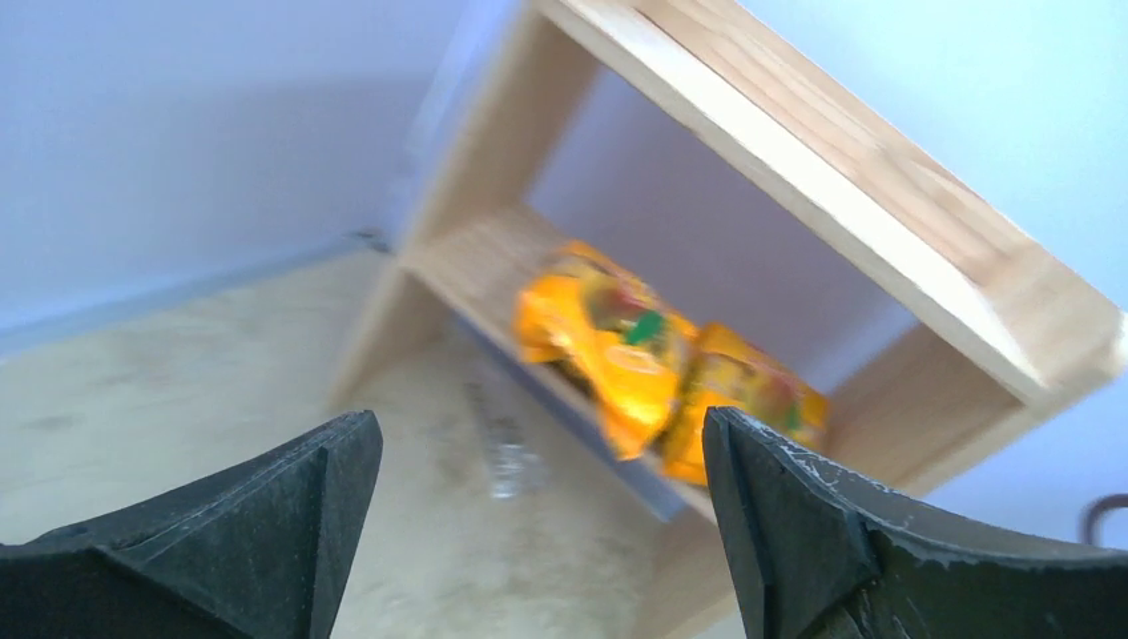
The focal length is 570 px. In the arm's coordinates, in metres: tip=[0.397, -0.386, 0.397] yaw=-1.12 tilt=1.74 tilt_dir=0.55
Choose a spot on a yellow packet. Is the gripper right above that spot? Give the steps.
Yellow packet: at (593, 320)
Going straight down, the gripper lands: below the image
Gap right in the image ≈ 0.081 m
Gap up in the image ≈ 0.218 m
Image right, in the arm's axes = (cos(yaw), sin(yaw)) = (cos(-1.12), sin(-1.12)) = (0.436, -0.900)
Image up, in the arm's axes = (-sin(yaw), cos(yaw)) = (0.900, 0.436)
Move = gap right * image right + gap up * image up = 0.081 * (0.436, -0.900) + 0.218 * (0.900, 0.436) = (0.232, 0.022) m
Goal = tip + move = (0.397, -0.386) + (0.232, 0.022) = (0.629, -0.364) m
Distance to move = sqrt(0.232^2 + 0.022^2) = 0.233 m
Lined up (within 0.02 m)? 0.233 >= 0.02, so no
